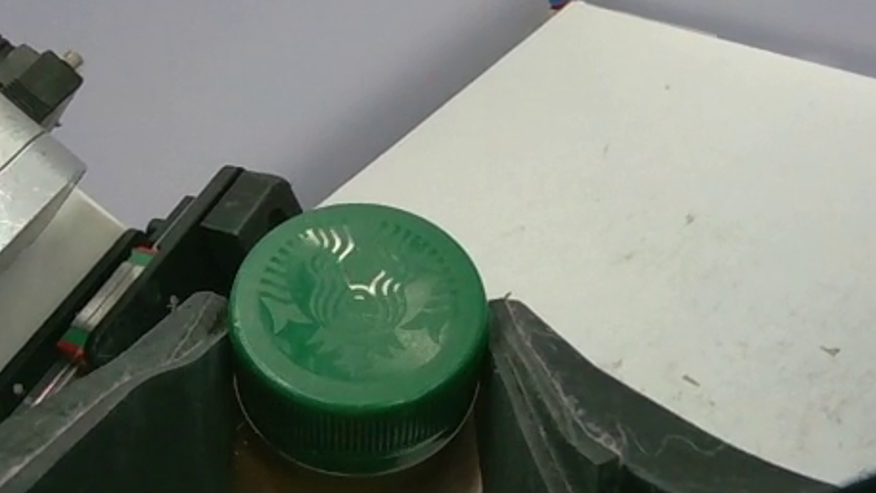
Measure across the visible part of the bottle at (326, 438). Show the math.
Actual size ≈ 3.7 cm
Edges: (237, 437), (475, 440)
Apparent size = √((475 − 237)² + (440 − 437)²) = 238 px
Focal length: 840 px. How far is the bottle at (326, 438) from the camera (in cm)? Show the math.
Distance = focal length × actual size / apparent size = 840 × 3.7 / 238 = 13.1 cm
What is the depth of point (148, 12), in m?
0.68
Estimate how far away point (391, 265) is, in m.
0.13
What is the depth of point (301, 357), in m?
0.12
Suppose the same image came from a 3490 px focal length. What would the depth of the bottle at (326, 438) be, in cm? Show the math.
Distance = focal length × actual size / apparent size = 3490 × 3.7 / 238 = 54.3 cm
